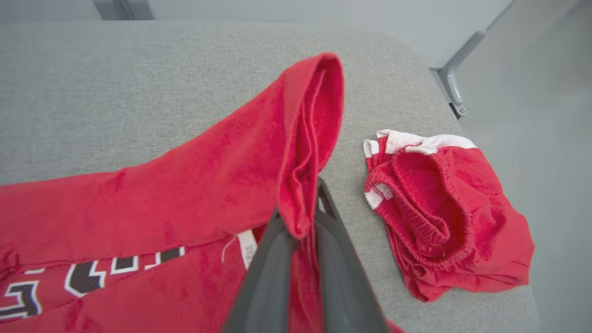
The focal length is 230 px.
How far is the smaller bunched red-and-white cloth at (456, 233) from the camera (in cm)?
20.9
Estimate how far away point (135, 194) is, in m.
0.168
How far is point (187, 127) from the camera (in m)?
0.215
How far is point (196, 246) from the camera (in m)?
0.163
